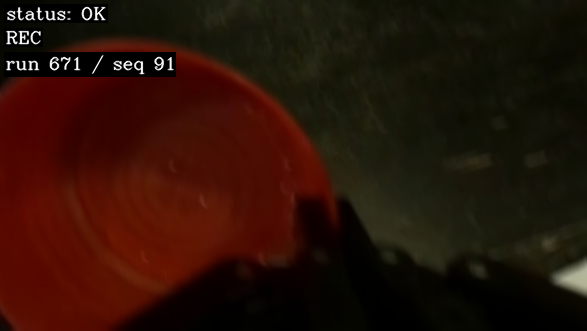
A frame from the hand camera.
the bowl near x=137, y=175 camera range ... 7.9 in.
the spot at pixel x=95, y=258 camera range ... 7.9 in.
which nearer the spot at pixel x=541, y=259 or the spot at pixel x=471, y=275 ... The spot at pixel x=471, y=275.
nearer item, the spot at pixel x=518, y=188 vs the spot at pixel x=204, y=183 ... The spot at pixel x=204, y=183.
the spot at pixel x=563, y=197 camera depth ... 16.0 in.
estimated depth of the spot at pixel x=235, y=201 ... 8.1 in.
